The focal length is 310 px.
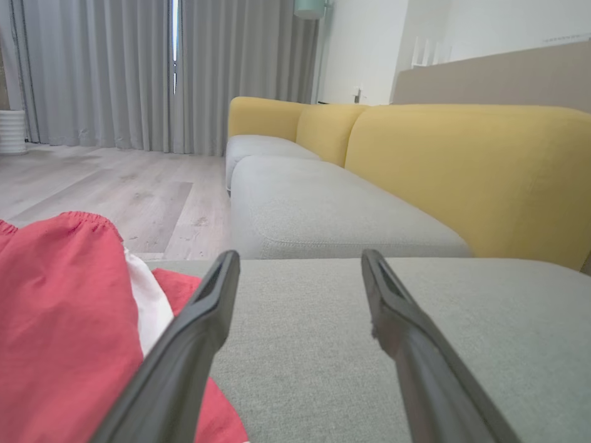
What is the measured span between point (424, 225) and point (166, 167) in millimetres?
2447

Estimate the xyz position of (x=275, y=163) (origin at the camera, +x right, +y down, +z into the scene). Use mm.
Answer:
(-86, -251, 1345)

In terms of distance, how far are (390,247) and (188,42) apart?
11.045 feet

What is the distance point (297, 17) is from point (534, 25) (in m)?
2.628

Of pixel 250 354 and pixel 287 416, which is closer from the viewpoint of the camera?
pixel 287 416

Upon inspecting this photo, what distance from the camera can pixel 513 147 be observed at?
718 millimetres

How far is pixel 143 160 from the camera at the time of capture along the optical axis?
9.287 ft

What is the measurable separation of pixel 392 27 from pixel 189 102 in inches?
88.92

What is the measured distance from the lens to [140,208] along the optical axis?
166.2 centimetres

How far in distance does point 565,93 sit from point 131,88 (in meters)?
3.496

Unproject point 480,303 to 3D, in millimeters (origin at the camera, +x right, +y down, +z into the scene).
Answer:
(232, 104, 375)

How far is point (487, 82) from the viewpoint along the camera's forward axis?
1.183 meters

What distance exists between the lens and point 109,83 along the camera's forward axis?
3.106m

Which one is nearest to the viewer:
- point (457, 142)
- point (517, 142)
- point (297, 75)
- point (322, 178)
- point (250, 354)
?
point (250, 354)

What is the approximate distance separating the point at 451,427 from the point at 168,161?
3.225 m

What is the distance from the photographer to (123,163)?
103.67 inches

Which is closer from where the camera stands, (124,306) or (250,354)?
(124,306)

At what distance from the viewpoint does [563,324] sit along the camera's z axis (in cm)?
35.4

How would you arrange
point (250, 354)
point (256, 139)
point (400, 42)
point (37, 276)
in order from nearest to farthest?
point (37, 276) → point (250, 354) → point (400, 42) → point (256, 139)

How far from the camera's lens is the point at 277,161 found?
141.4cm

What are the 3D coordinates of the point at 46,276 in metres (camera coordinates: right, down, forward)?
(-0.166, 0.036, 0.199)

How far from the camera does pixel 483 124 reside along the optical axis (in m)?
0.827

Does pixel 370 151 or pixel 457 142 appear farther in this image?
pixel 370 151
